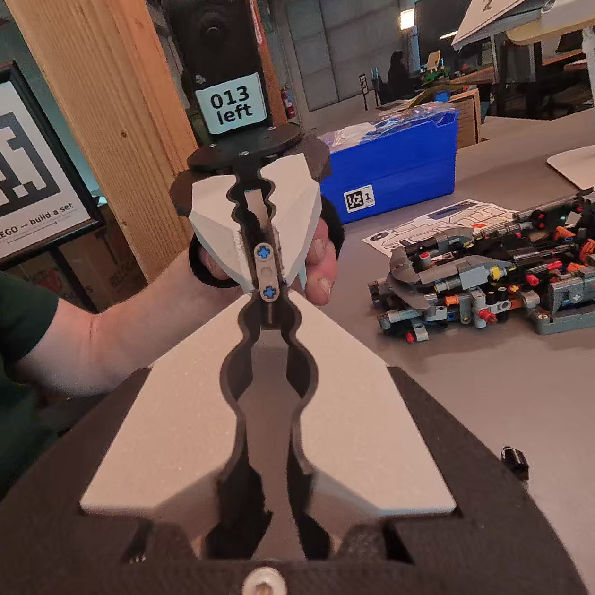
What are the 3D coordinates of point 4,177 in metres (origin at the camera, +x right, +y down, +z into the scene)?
(-0.567, -0.228, 0.715)

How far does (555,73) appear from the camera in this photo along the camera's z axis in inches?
139.57

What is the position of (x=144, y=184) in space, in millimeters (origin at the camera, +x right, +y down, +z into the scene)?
(-300, -215, 740)

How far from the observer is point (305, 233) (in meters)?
0.163

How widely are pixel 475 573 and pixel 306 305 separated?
0.262 ft

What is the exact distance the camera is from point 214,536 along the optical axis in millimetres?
184

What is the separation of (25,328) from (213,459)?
39.3 centimetres

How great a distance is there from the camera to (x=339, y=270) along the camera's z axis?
0.446 m

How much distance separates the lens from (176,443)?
0.232 feet

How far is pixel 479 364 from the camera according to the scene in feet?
0.826

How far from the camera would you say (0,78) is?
0.680 meters

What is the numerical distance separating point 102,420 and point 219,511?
3.1cm

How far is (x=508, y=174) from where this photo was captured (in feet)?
1.890

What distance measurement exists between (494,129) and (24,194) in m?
1.287

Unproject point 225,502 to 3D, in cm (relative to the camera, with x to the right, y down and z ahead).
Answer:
(-1.4, 3.9, 6.8)

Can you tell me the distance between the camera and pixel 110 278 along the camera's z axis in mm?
2856

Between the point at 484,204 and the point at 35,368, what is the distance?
55.0 centimetres
